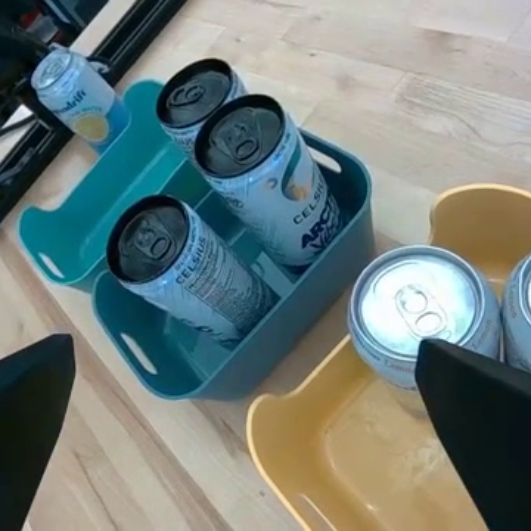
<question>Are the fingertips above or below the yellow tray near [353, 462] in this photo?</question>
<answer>The fingertips appear above the yellow tray near [353, 462] in the photo.</answer>
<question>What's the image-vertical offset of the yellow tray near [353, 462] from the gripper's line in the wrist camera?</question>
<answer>Moving 0.167 m down aligns it.</answer>
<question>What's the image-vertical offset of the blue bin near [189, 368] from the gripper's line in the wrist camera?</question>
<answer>Moving 0.158 m down aligns it.</answer>
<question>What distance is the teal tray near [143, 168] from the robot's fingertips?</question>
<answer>About 0.445 m from the teal tray near [143, 168].</answer>
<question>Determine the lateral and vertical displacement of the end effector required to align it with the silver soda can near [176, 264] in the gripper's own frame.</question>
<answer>The gripper should go 0.024 m left and 0.029 m down.</answer>
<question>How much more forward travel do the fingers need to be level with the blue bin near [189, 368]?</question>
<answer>Approx. 0.242 m.</answer>
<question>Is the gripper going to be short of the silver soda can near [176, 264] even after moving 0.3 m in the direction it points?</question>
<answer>No.</answer>
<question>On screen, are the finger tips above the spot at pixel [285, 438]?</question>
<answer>Yes.</answer>
